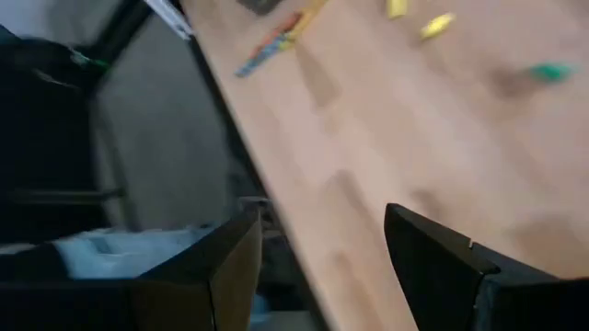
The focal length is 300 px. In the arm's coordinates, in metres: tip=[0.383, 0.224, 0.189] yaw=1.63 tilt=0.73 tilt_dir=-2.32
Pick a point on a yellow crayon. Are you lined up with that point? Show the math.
Yellow crayon: at (440, 22)
Spot straight below the gripper: (423, 211)
Gap right in the image ≈ 0.027 m
Gap up in the image ≈ 0.177 m
Image right, in the arm's axes = (cos(yaw), sin(yaw)) = (cos(1.63), sin(1.63)) = (-0.059, 0.998)
Image up, in the arm's axes = (-sin(yaw), cos(yaw)) = (-0.998, -0.059)
Move = gap right × image right + gap up × image up = 0.027 × (-0.059, 0.998) + 0.177 × (-0.998, -0.059) = (-0.178, 0.017) m
New position = tip + move = (0.383, 0.224) + (-0.178, 0.017) = (0.205, 0.241) m
Length of the move = √((-0.178)² + 0.017²) = 0.179 m
Lined up (within 0.02 m)? 0.179 ≥ 0.02, so no
